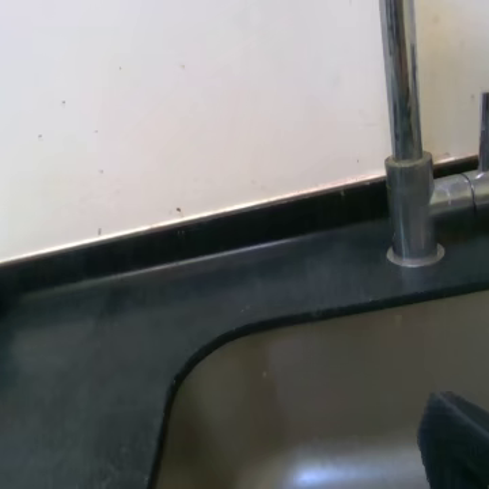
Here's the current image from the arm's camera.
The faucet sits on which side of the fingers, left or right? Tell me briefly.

Right, that's it.

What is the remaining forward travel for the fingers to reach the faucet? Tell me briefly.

Approx. 29.9 centimetres.

